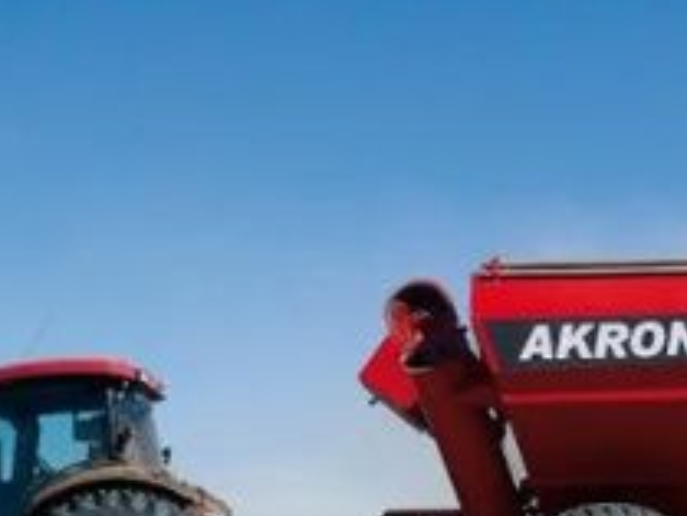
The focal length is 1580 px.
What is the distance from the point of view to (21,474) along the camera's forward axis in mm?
10284

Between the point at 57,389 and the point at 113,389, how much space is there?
35 centimetres

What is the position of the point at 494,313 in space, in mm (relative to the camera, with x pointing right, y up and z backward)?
(835, -308, -8696)

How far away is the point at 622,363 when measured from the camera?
28.2ft

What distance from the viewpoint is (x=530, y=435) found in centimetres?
880

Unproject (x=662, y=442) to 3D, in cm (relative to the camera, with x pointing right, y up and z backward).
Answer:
(179, -103, -872)

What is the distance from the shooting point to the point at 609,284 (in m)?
8.65

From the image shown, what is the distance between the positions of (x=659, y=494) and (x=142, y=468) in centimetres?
326

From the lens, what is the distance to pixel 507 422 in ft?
29.7

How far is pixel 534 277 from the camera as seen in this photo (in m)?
8.73

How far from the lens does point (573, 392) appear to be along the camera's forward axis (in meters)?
8.63

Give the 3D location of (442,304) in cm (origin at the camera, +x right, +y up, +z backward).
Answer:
(58, -27, -925)

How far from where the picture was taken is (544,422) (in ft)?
28.7

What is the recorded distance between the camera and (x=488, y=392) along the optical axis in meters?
9.00
